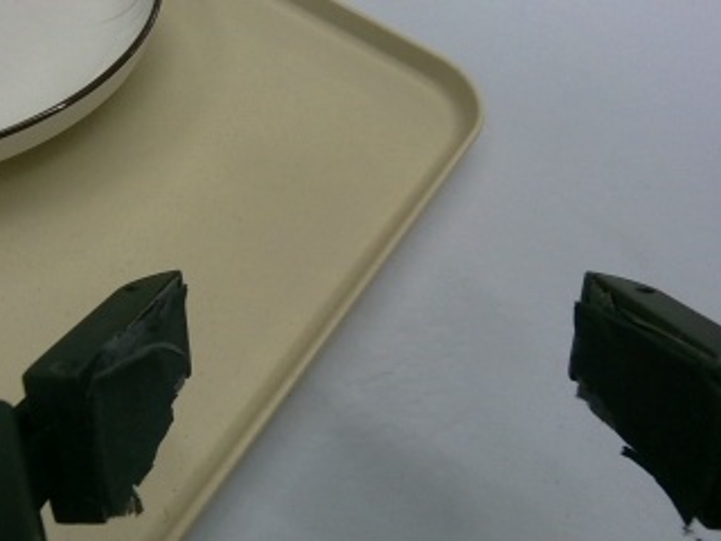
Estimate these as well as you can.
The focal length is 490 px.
(1) What distance is point column 52, row 194 from the camera at?
Solution: 0.173 metres
(2) Taking depth into account, what's the distance between point column 237, row 282 and point column 188, row 429?
Solution: 0.051 metres
(3) If you measured straight from point column 12, row 269 to point column 52, row 194 with a ruler, what would you get?
Solution: 0.031 metres
(4) What is the distance between the camera and point column 237, row 282?
Solution: 0.170 metres
(5) Depth of point column 501, row 242 from the viewer?
Solution: 0.199 metres
(6) For point column 237, row 273 and point column 460, row 143, which is farther from the camera?
Solution: point column 460, row 143
(7) Let me know the depth of point column 188, row 429.
Solution: 0.146 metres
(8) If you stretched a string from point column 237, row 273 straight to point column 460, row 143, how long would it be?
Solution: 0.111 metres
